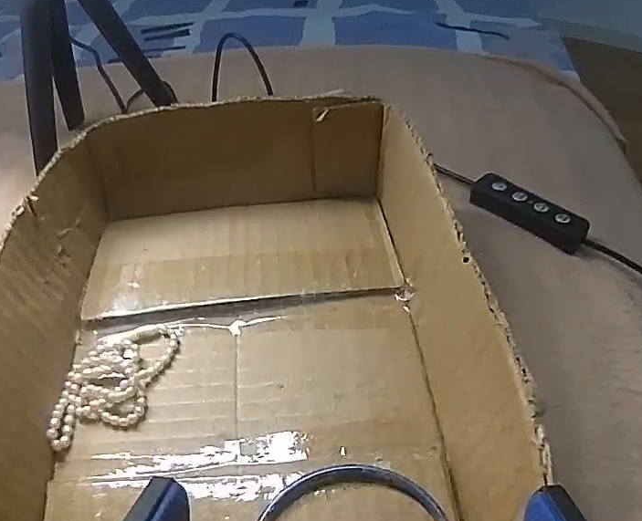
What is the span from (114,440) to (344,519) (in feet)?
0.315

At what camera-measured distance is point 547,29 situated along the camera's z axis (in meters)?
0.585

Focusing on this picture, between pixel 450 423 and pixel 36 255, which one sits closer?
pixel 450 423

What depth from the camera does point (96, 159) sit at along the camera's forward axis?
27.8 cm

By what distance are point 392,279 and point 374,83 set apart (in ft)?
0.759

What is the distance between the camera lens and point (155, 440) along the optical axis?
204mm

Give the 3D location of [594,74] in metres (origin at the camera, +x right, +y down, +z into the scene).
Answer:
(0.688, -0.500, 1.272)

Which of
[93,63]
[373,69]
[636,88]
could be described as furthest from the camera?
[636,88]

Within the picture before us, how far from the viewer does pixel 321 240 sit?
11.16 inches

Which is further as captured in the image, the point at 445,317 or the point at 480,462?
the point at 445,317

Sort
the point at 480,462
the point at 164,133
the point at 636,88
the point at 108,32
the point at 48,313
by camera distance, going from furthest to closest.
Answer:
the point at 636,88
the point at 108,32
the point at 164,133
the point at 48,313
the point at 480,462

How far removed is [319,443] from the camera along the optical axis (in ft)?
0.657

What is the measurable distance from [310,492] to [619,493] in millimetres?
121

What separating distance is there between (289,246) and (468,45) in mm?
362

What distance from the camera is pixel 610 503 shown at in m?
0.181

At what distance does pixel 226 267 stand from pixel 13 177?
0.214m

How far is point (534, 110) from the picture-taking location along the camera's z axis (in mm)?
407

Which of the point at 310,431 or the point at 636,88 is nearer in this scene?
the point at 310,431

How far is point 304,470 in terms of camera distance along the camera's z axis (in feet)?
0.629

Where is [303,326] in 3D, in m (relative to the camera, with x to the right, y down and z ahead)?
(-0.008, 0.028, 0.244)

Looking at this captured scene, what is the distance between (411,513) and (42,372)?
15.5 cm

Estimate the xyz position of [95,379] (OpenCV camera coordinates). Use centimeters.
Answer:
(-9.7, 4.8, 22.3)

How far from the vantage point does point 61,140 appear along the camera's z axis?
0.403 meters
